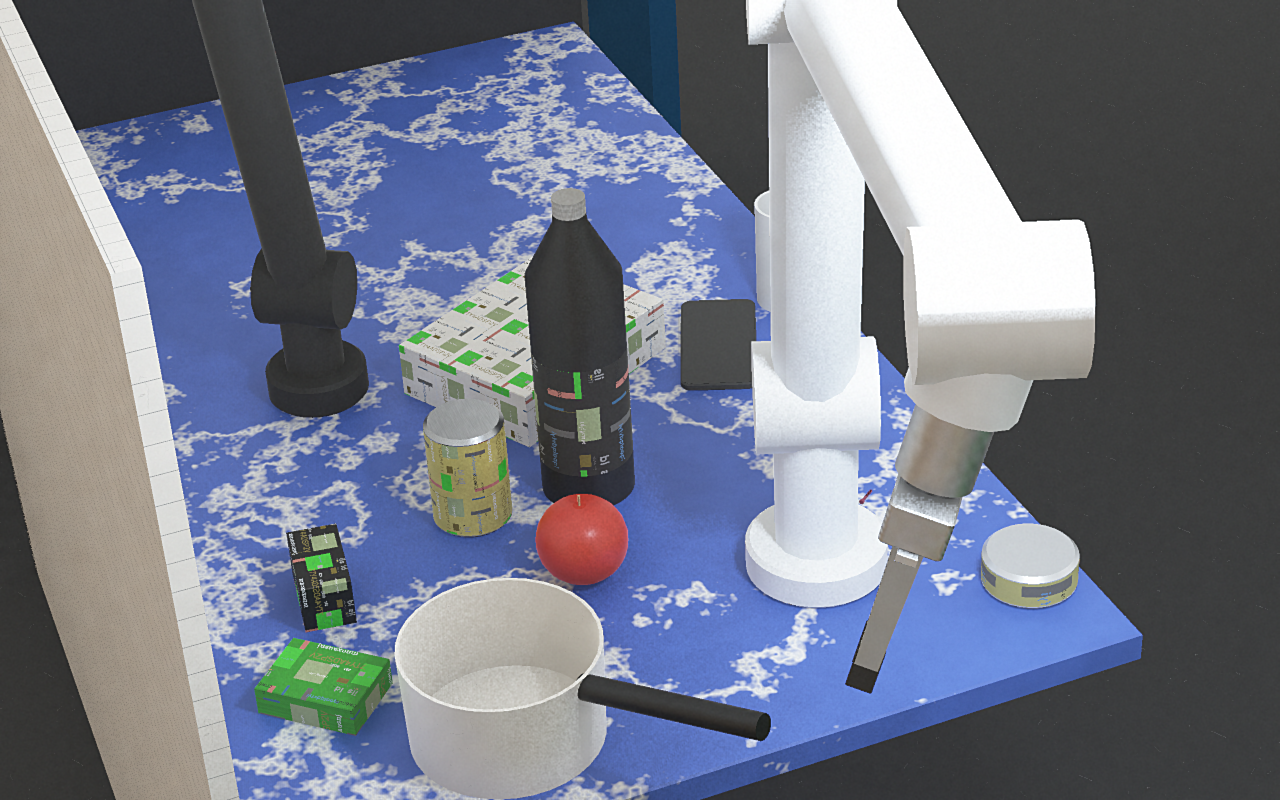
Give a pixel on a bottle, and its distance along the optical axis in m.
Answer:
[579, 358], 2.254 m

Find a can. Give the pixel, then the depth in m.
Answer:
(1030,566), 2.192 m

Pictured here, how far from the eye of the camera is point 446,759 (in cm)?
202.3

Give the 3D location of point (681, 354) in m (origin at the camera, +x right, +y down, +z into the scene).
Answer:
(0.042, -0.046, 2.549)

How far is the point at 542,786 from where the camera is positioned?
6.666 feet

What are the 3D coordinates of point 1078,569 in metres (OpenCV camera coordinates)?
(0.384, 0.149, 2.210)

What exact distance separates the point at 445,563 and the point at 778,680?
0.345 m

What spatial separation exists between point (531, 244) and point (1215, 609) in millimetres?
1028

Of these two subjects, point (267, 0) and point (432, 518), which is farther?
point (267, 0)

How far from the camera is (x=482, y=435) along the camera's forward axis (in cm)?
226.7

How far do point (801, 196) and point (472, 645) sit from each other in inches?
19.46

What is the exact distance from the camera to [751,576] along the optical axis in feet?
7.354

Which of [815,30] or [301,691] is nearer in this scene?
[815,30]

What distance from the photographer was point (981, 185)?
1573 millimetres

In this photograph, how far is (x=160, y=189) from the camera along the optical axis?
2904 millimetres

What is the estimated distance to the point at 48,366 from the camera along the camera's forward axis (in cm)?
226.7

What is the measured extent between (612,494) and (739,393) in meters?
0.218

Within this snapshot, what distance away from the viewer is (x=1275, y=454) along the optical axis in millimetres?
3430

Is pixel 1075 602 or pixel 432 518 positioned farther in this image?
pixel 432 518
